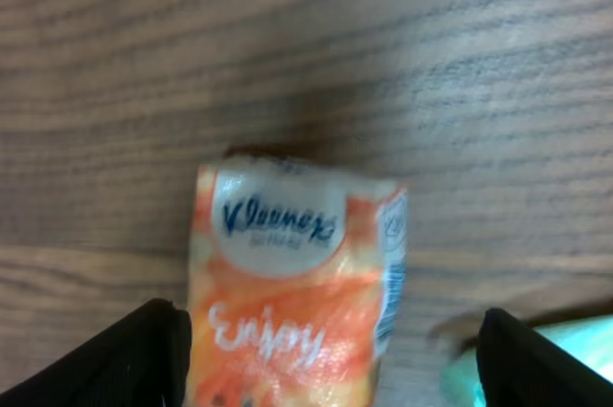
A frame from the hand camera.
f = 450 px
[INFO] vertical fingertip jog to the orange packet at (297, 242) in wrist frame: 0.4 centimeters up
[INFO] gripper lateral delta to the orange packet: 0.8 centimeters to the left
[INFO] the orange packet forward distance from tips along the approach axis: 2.5 centimeters
